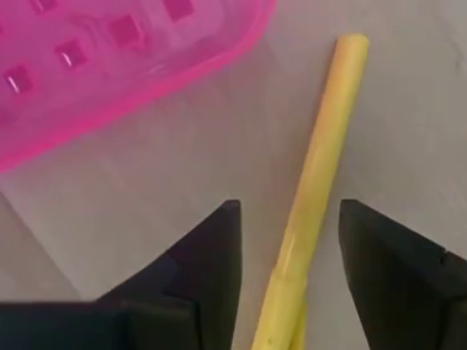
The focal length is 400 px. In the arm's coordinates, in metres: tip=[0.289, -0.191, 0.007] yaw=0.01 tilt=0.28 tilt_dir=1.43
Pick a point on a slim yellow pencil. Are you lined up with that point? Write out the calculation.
Slim yellow pencil: at (282, 303)
Going straight down, the gripper lands at: (280, 208)
Offset right in the picture ~ 0.001 m
Offset up in the picture ~ -0.030 m
Picture right, in the arm's axes = (cos(yaw), sin(yaw)) = (cos(0.01), sin(0.01)) = (1.000, 0.010)
Picture up, in the arm's axes = (-sin(yaw), cos(yaw)) = (-0.010, 1.000)
Move = offset right * picture right + offset up * picture up = 0.001 * (1.000, 0.010) + (-0.030) * (-0.010, 1.000) = (0.001, -0.030) m
New position = tip + move = (0.289, -0.191) + (0.001, -0.030) = (0.290, -0.221) m
Length of the move = sqrt(0.001**2 + (-0.030)**2) = 0.030 m
Lined up (within 0.02 m)? 0.030 >= 0.02, so no
